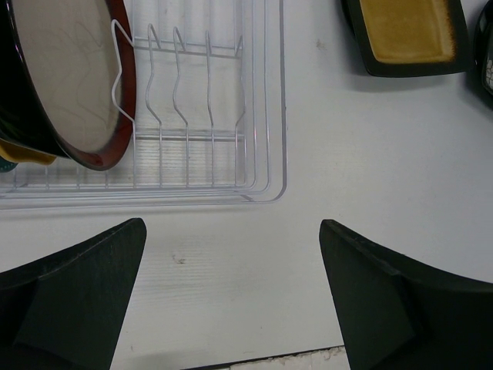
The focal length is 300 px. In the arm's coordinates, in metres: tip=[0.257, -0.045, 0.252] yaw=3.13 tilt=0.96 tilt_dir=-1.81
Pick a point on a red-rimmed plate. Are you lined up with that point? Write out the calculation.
Red-rimmed plate: pixel (69, 77)
Going straight down, the gripper lands at: (181, 209)
Gap right in the image ≈ -0.102 m
Gap up in the image ≈ 0.109 m
Image right, in the arm's axes = (cos(yaw), sin(yaw)) = (cos(3.13), sin(3.13)) = (-1.000, 0.012)
Image up, in the arm's axes = (-sin(yaw), cos(yaw)) = (-0.012, -1.000)
Move = gap right × image right + gap up × image up = -0.102 × (-1.000, 0.012) + 0.109 × (-0.012, -1.000) = (0.101, -0.110) m
New position = tip + move = (0.257, -0.045) + (0.101, -0.110) = (0.358, -0.155) m
Length of the move = √(0.101² + (-0.110)²) = 0.149 m
Lined up (within 0.02 m)? 0.149 ≥ 0.02, so no
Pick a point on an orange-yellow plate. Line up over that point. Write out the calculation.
Orange-yellow plate: pixel (27, 156)
Going straight down, the gripper lands at: (181, 209)
Gap right in the image ≈ -0.131 m
Gap up in the image ≈ 0.044 m
Image right, in the arm's axes = (cos(yaw), sin(yaw)) = (cos(3.13), sin(3.13)) = (-1.000, 0.012)
Image up, in the arm's axes = (-sin(yaw), cos(yaw)) = (-0.012, -1.000)
Move = gap right × image right + gap up × image up = -0.131 × (-1.000, 0.012) + 0.044 × (-0.012, -1.000) = (0.130, -0.046) m
New position = tip + move = (0.257, -0.045) + (0.130, -0.046) = (0.387, -0.091) m
Length of the move = √(0.130² + (-0.046)²) = 0.138 m
Already lined up (within 0.02 m)? 0.138 ≥ 0.02, so no
